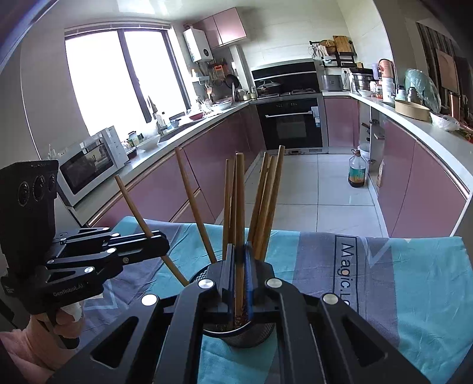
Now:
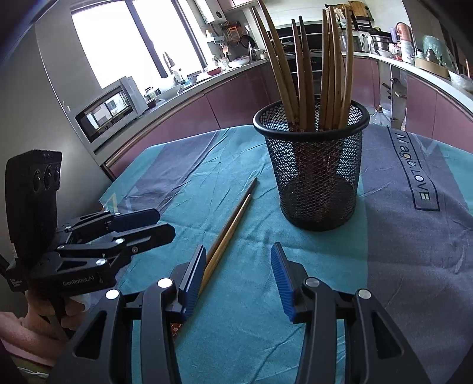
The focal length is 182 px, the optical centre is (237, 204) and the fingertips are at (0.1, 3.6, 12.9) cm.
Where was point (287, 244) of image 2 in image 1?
[216, 353]
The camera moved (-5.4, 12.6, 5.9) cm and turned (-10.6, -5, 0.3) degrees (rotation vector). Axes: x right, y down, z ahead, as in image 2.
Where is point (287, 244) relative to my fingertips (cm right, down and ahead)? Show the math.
Match in image 1: (216, 353)
Lens distortion: too large to triangulate
Depth: about 15.6 cm
Right of the camera: about 4.4 cm
Down from the camera: about 3.6 cm
From the fingertips = (right, down, depth) - fingertips = (4.4, 3.6, 15.6) - (0.1, 3.6, 12.9) = (4.3, 0.0, 2.7) cm
Between the fingers? no
